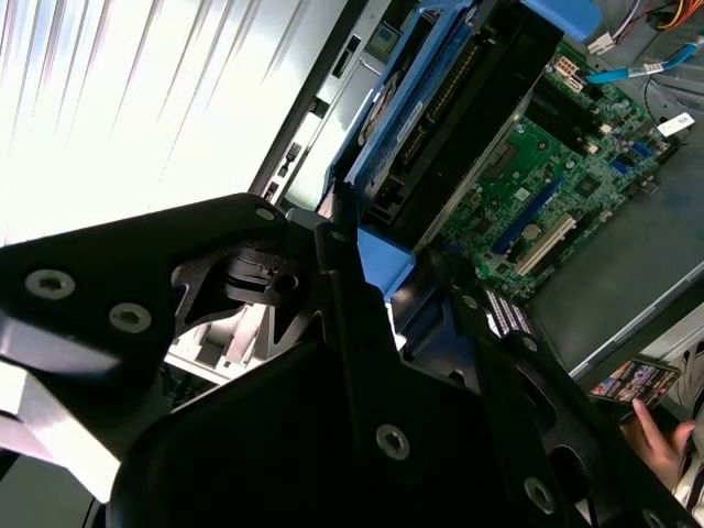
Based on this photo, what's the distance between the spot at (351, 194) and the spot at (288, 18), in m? I'd say 0.335 metres.
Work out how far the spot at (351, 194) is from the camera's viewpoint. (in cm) Depth: 15.4 centimetres.
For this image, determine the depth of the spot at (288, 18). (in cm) About 41.0 centimetres from the camera.
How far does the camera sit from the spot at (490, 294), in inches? About 20.5 inches.
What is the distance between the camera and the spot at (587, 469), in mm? 93 millimetres.
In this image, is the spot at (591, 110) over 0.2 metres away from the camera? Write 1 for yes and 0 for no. 1
